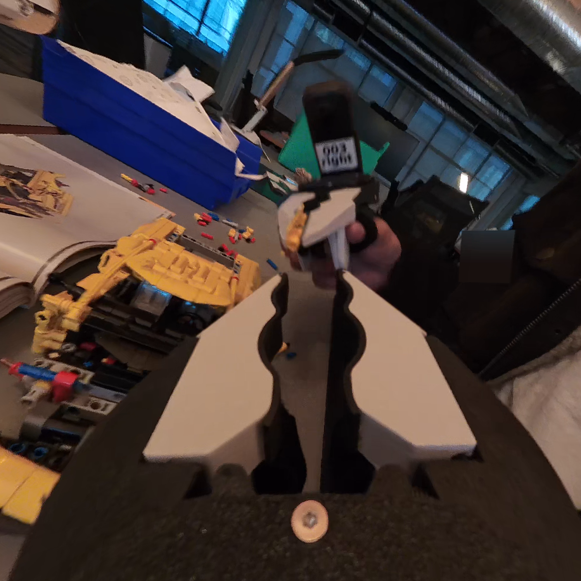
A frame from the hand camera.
Q: Estimate depth: the open instruction book at x=25, y=221. Round it.
A: About 25cm
Q: Work out how much farther the point at x=70, y=296 lies from the camera than the point at x=389, y=330 does. Round it.
A: About 10cm
Q: Give me the direct distance from the point at x=121, y=42 to the open instruction book at x=25, y=221. Round it.
A: About 139cm
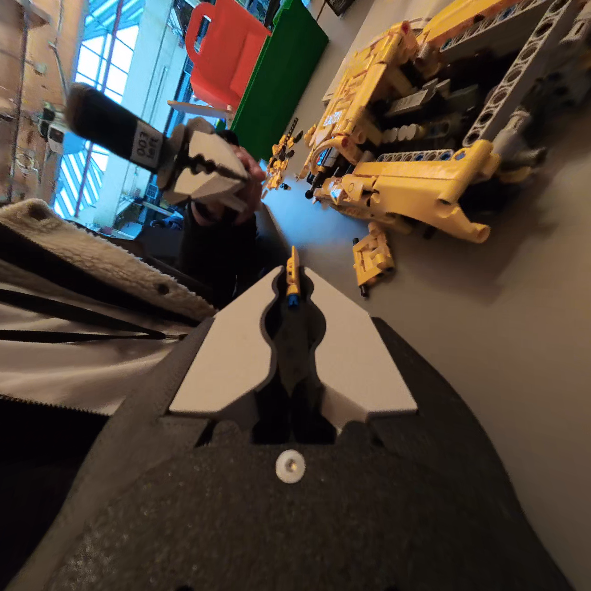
Q: Estimate depth: the point at x=8, y=172. Round it.
A: About 377cm
Q: Work out how much farther the point at x=196, y=213 lies from the camera than the point at x=531, y=312 does. Round it.
A: About 23cm
Q: Give me the direct distance from the point at x=270, y=283 to the point at x=504, y=261. Round it.
A: About 11cm
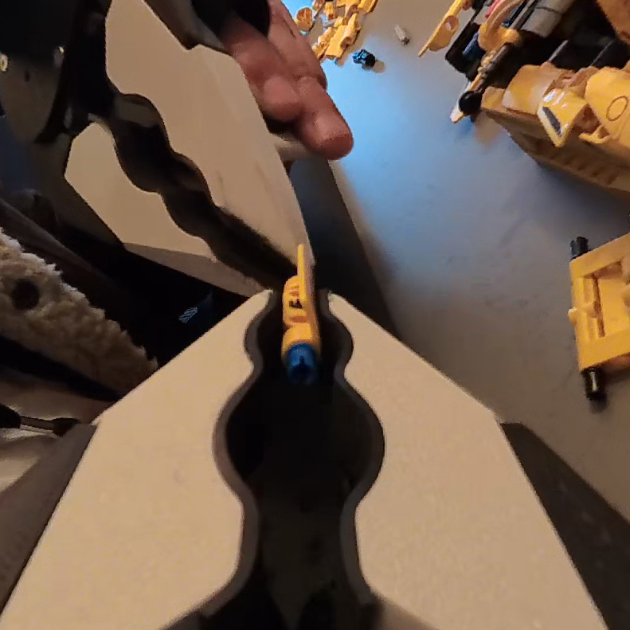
Q: Estimate depth: the small yellow subassembly at x=629, y=298. Round it.
A: About 18cm
Q: Work out how much farther the point at x=61, y=180 lies from the camera than the point at x=495, y=576 does. Round it.
A: About 15cm
Q: Give me the direct distance from the small yellow subassembly at x=629, y=298 to the point at x=577, y=347. Round it.
A: About 2cm
